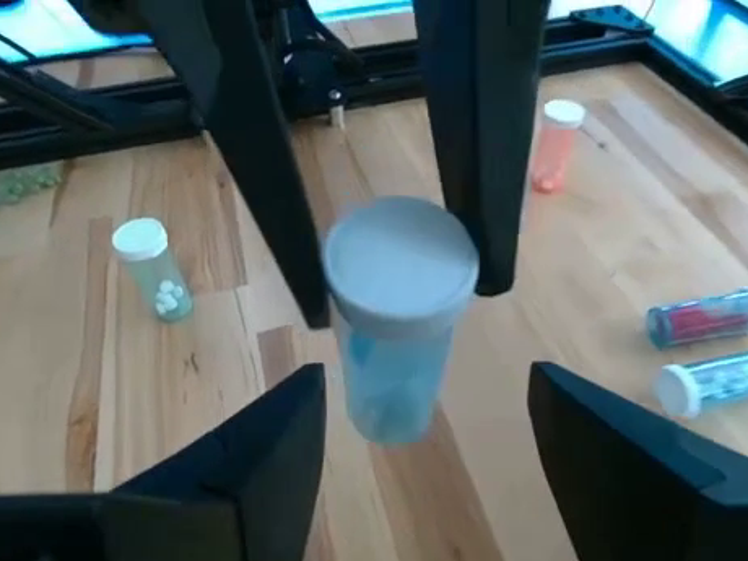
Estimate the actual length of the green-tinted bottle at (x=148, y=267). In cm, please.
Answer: 6.6 centimetres, roughly.
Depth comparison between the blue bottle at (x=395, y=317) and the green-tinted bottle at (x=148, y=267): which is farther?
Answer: My answer is the green-tinted bottle.
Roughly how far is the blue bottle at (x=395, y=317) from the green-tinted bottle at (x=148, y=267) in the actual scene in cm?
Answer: It's about 23.8 centimetres.
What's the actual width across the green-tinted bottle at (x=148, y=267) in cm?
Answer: roughly 2.4 centimetres
